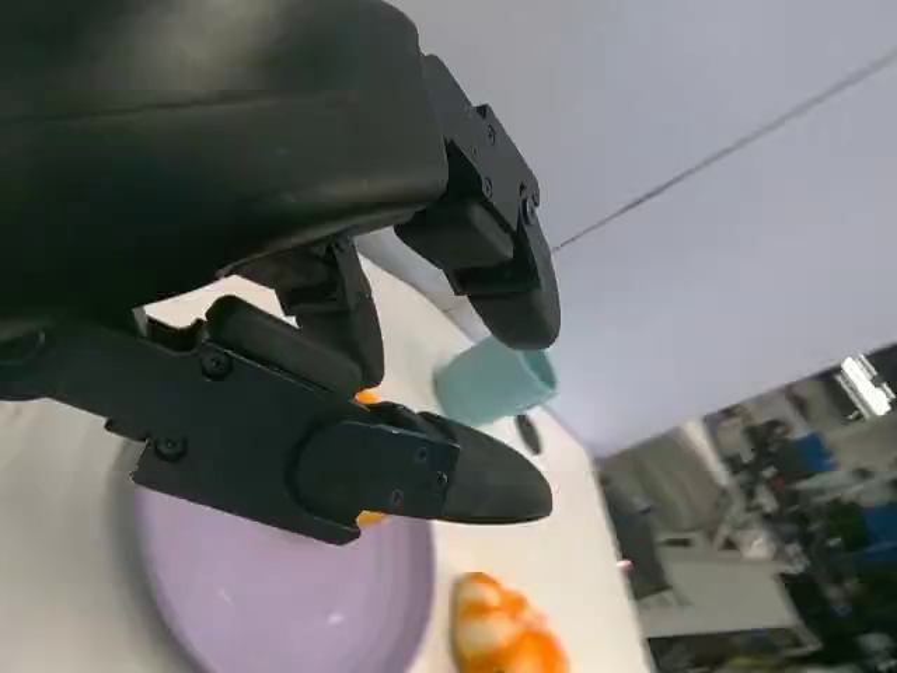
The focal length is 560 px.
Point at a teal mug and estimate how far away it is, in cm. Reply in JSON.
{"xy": [494, 382], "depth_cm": 54.7}
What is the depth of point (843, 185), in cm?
53.3
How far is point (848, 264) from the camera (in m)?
0.602
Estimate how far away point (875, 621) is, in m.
2.032
